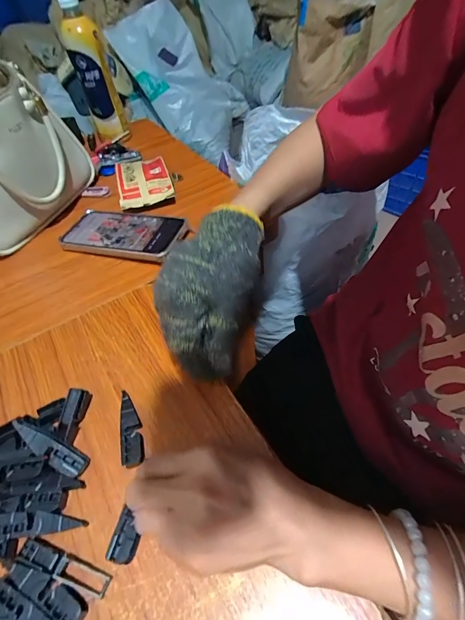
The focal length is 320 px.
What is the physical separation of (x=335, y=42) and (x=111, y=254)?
132.5 cm

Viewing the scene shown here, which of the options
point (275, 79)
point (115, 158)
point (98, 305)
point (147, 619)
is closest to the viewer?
point (147, 619)

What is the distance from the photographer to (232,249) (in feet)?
0.83

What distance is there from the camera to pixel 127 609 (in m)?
0.21

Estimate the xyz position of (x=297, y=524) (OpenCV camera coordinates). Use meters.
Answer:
(0.038, 0.125, 0.185)

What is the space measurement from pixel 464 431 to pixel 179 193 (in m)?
0.48

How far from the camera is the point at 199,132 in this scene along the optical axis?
170.3 centimetres

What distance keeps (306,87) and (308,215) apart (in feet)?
4.14

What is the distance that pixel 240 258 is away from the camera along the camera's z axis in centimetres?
25.3

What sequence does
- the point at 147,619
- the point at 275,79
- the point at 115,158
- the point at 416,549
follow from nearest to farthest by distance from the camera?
1. the point at 416,549
2. the point at 147,619
3. the point at 115,158
4. the point at 275,79

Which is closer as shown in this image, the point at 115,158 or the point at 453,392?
the point at 453,392

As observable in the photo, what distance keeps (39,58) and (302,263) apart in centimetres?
184.0

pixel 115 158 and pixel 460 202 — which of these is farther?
pixel 115 158

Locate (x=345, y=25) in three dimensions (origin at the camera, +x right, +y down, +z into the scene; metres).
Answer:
(0.408, -1.020, 1.198)

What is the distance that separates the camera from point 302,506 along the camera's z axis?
0.19 metres

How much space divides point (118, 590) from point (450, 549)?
0.712ft

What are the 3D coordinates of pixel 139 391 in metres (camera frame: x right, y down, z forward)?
(-0.087, 0.077, 0.303)

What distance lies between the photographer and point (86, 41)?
55.8 cm

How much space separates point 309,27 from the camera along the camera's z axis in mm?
1230

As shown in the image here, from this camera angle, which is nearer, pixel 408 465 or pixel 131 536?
pixel 131 536

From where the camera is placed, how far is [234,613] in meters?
0.20

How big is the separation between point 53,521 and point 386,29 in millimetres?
1823

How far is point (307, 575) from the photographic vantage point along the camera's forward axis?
7.17 inches
